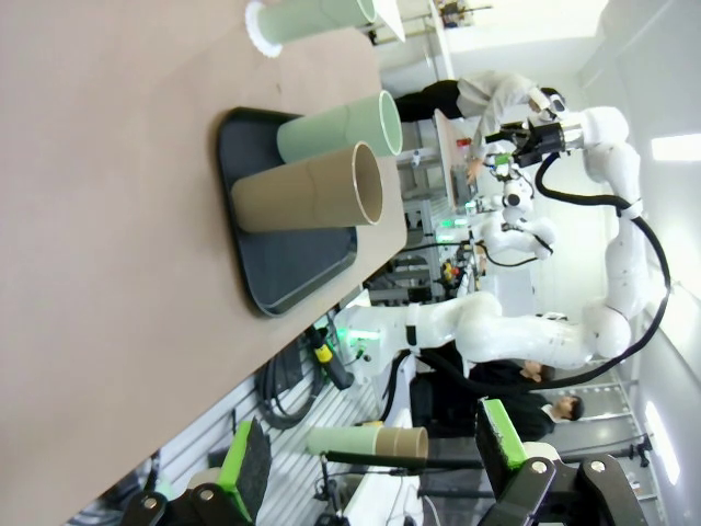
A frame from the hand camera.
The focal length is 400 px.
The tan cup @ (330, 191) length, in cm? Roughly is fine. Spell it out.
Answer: sixteen centimetres
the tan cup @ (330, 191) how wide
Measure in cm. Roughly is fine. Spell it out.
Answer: seven centimetres
